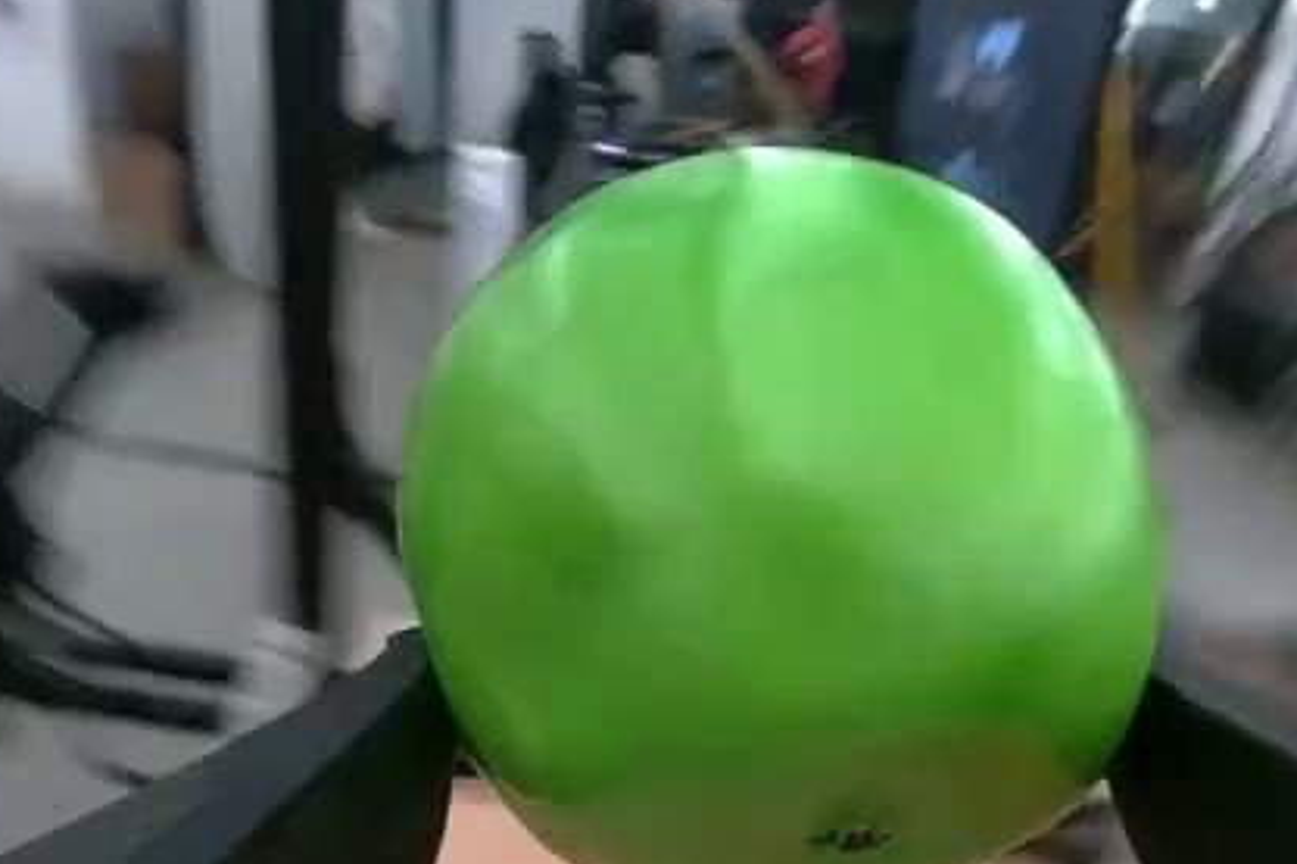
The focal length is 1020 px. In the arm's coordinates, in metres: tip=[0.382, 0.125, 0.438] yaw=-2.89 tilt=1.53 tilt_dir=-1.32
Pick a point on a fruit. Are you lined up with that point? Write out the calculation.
Fruit: at (484, 681)
Going straight down, the gripper lands at: (792, 673)
Error right in the picture ~ -0.030 m
Error up in the picture ~ -0.019 m
Picture right, in the arm's axes = (cos(yaw), sin(yaw)) = (cos(-2.89), sin(-2.89)) = (-0.969, -0.249)
Picture up, in the arm's axes = (-sin(yaw), cos(yaw)) = (0.249, -0.969)
Move = error right * picture right + error up * picture up = -0.030 * (-0.969, -0.249) + (-0.019) * (0.249, -0.969) = (0.024, 0.026) m
New position = tip + move = (0.382, 0.125) + (0.024, 0.026) = (0.406, 0.151) m
Length of the move = sqrt(0.024**2 + 0.026**2) = 0.035 m
Lined up (within 0.02 m)? 0.035 >= 0.02, so no
